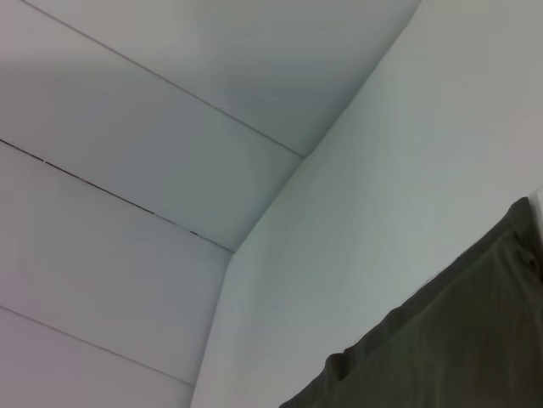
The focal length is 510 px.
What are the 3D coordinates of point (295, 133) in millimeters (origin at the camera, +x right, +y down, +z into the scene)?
(39, -149, 1065)

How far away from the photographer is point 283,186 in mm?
1159

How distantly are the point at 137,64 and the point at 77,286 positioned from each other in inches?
18.44

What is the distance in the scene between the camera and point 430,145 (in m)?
0.60

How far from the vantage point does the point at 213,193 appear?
3.912ft

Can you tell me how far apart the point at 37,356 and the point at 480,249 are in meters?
0.85

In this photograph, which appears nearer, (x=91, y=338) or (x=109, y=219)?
(x=91, y=338)

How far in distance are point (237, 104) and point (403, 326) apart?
0.67m

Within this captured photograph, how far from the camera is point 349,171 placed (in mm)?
821

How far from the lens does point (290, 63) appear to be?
96.7 centimetres

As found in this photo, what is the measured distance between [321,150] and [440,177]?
1.617 feet

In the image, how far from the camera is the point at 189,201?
3.986ft

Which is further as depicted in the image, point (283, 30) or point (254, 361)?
point (283, 30)

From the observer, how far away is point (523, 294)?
1.182 feet

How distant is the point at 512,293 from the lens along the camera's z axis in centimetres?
37.0

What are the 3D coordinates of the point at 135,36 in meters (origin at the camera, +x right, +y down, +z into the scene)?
(-0.263, -0.315, 0.964)

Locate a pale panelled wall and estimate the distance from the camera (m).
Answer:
(127, 169), 1.170 m

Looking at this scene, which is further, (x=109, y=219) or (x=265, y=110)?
(x=109, y=219)
